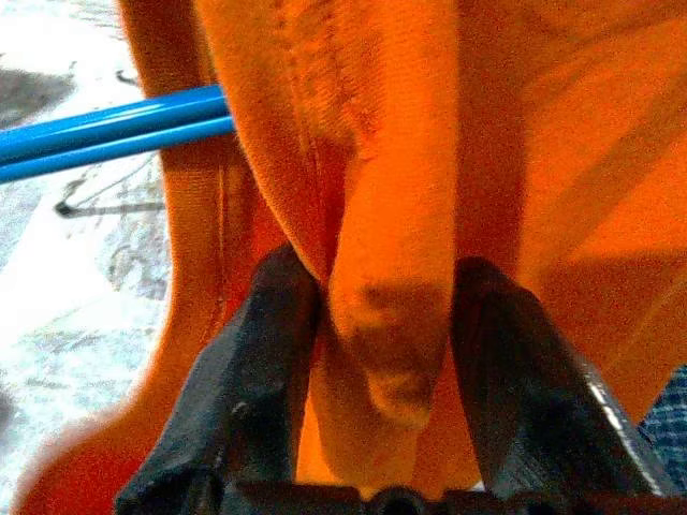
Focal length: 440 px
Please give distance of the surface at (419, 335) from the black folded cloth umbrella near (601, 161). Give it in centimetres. I can't find the black folded cloth umbrella in this picture.
